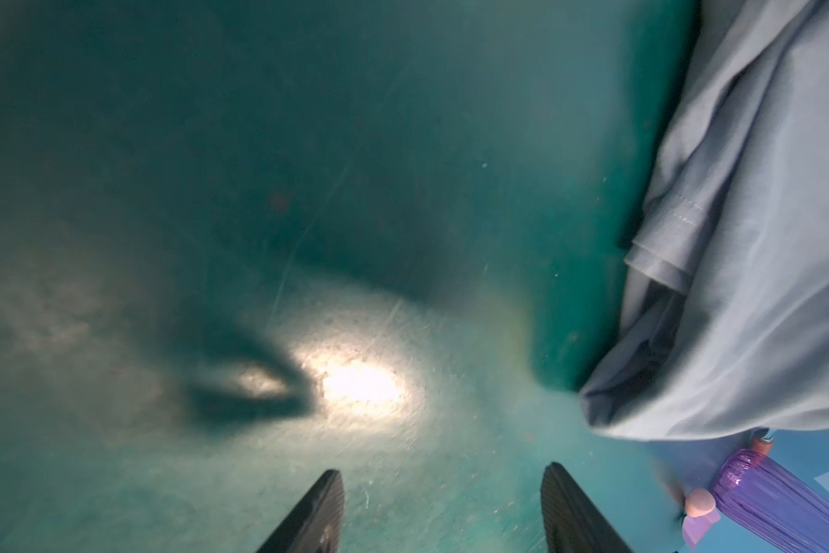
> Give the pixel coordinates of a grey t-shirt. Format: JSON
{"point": [768, 239]}
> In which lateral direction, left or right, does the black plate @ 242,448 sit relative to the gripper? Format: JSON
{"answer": null}
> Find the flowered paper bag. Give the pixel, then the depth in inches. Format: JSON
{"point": null, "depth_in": null}
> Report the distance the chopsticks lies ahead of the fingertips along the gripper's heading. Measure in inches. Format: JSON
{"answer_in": null}
